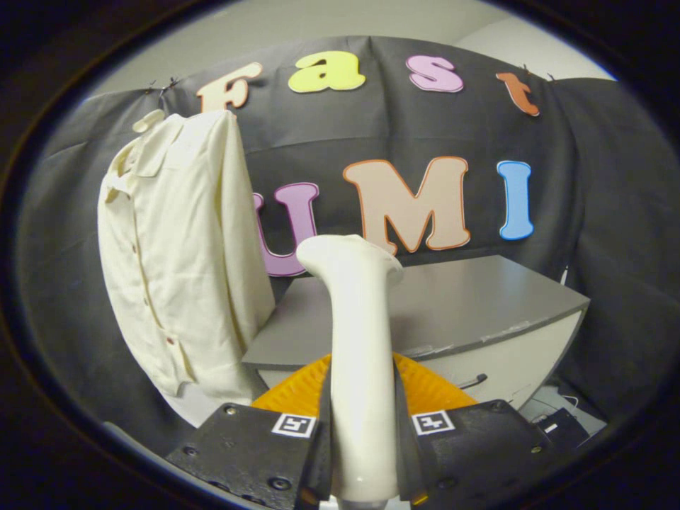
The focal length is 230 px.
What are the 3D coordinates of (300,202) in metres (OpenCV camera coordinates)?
(-0.111, -0.165, 0.625)

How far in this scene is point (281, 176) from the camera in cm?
60.3

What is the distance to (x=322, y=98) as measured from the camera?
1.765ft

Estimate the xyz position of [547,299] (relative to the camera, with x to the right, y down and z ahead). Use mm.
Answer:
(320, 78, 246)

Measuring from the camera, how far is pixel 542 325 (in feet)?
0.664

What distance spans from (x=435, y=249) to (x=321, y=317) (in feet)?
1.515

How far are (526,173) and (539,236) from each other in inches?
10.92

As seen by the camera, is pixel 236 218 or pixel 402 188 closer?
pixel 236 218

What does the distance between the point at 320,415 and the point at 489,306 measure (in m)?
0.302

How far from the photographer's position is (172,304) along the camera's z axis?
0.287 meters

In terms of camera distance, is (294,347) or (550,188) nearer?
(294,347)

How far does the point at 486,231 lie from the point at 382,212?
356 millimetres

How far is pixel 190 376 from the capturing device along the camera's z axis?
0.294 meters

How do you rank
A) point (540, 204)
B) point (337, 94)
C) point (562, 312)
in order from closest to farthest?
point (562, 312)
point (337, 94)
point (540, 204)

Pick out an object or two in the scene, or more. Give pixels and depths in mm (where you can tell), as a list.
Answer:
- grey table (467, 297): 315 mm
- cream button-front shirt (180, 248): 272 mm
- cream garment steamer (358, 340)
- black cloth wall (616, 212)

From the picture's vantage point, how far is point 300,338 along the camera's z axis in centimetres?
29.3

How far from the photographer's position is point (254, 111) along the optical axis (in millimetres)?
547

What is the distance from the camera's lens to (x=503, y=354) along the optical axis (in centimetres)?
21.2
